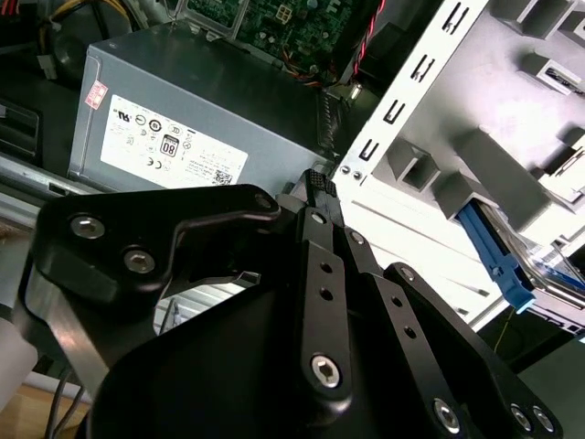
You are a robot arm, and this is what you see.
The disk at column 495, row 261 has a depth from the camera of 11.3 inches.
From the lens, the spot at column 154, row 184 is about 8.6 inches away.
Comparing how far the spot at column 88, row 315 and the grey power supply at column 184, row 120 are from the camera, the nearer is the spot at column 88, row 315.
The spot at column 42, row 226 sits 2.7 inches from the camera.
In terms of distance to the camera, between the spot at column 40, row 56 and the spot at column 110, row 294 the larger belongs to the spot at column 40, row 56.
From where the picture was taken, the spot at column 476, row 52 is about 12.1 inches away.
